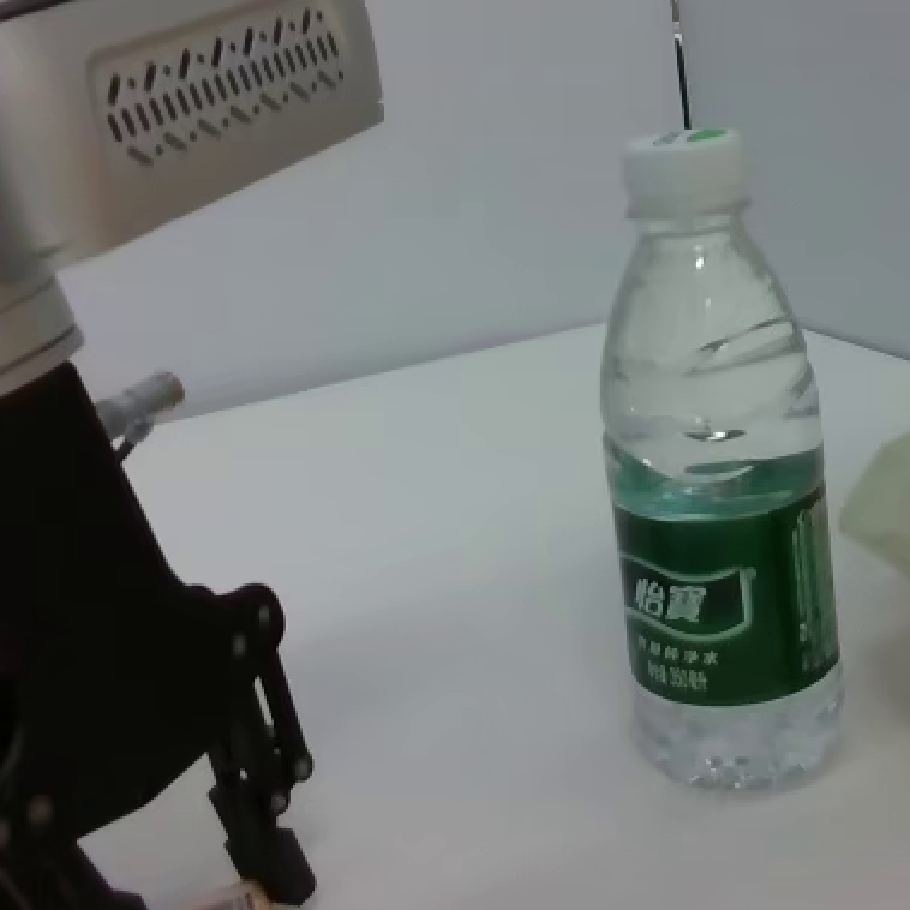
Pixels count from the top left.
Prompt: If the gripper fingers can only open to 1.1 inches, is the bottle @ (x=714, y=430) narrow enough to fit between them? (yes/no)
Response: No.

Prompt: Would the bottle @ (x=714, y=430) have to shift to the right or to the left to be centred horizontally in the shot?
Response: Left.

